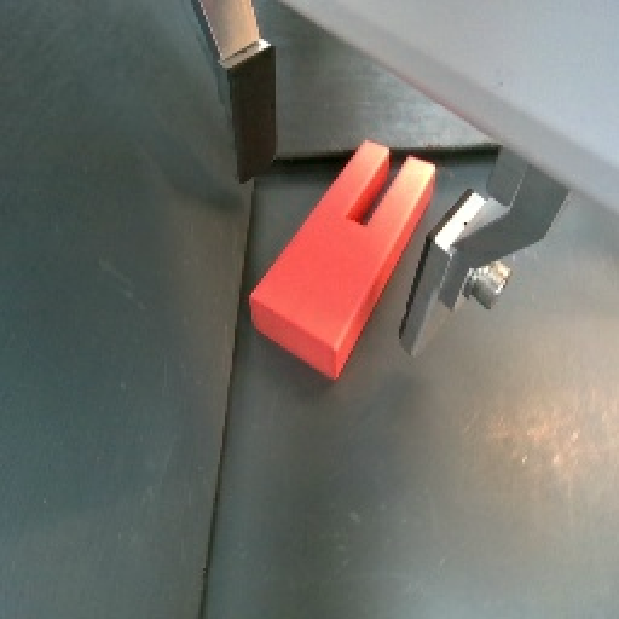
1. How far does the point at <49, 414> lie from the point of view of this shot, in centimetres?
8.8 cm
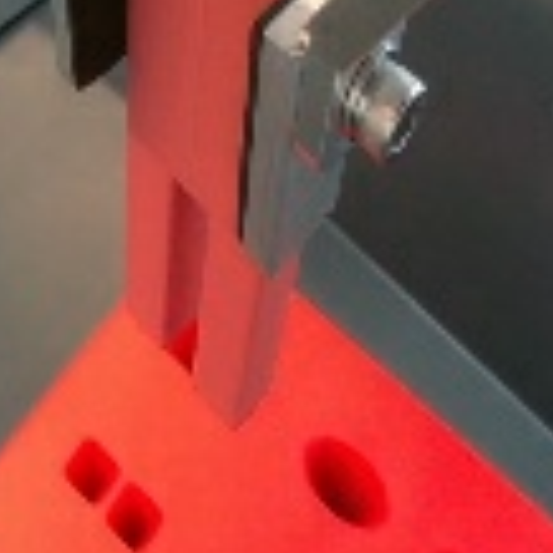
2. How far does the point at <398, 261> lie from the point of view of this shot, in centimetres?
46.6 cm
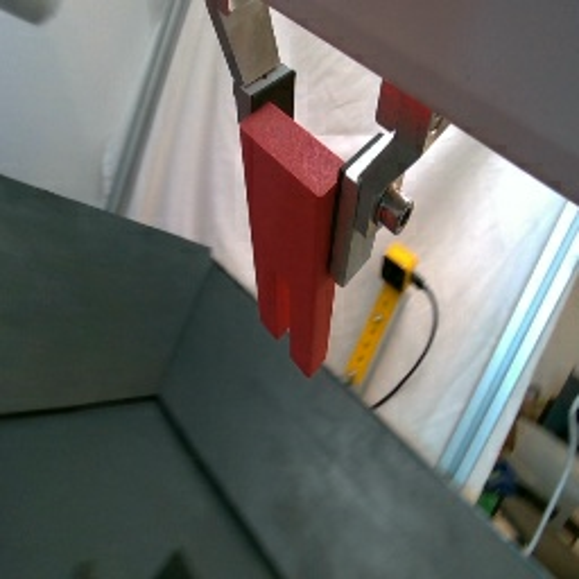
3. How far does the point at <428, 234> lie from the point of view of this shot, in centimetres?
58.1 cm
